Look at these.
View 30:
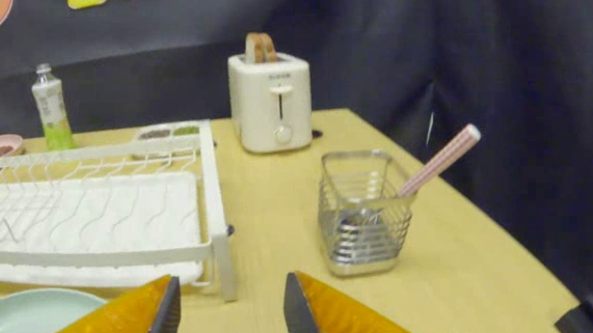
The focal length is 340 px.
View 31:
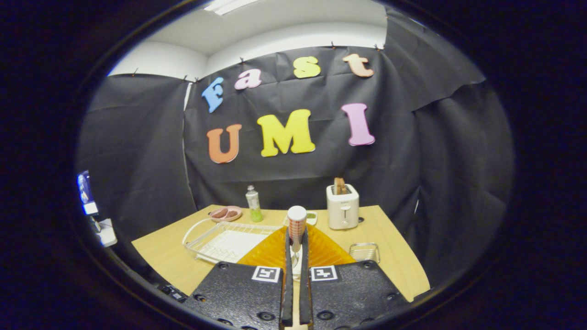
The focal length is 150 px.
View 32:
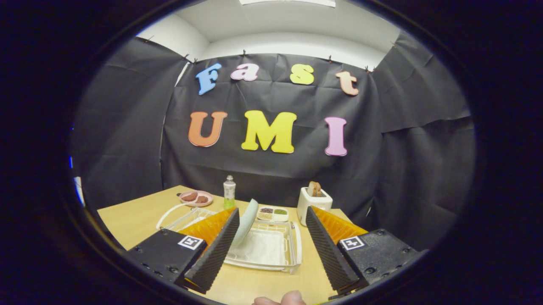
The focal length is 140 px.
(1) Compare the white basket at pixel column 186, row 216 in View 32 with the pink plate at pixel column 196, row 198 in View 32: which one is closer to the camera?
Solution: The white basket
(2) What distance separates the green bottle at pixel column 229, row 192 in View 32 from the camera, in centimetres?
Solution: Around 61.9 cm
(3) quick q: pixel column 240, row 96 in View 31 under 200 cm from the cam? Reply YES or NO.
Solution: YES
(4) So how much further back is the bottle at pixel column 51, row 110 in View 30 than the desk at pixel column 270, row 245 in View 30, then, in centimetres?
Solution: Around 16.4 cm
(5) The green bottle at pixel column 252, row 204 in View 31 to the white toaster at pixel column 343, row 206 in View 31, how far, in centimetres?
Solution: Around 42.3 cm
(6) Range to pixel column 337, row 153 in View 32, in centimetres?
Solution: Around 86.2 cm
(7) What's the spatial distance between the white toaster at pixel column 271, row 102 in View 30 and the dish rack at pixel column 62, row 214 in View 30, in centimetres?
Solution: Around 36.6 cm
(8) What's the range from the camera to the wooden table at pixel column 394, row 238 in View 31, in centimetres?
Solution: Around 38.6 cm
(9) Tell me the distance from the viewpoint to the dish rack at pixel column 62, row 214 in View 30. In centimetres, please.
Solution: Around 34.7 cm
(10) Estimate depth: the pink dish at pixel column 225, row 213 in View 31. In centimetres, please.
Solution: Around 75.0 cm
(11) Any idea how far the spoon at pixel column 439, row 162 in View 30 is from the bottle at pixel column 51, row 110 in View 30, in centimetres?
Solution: Around 62.9 cm
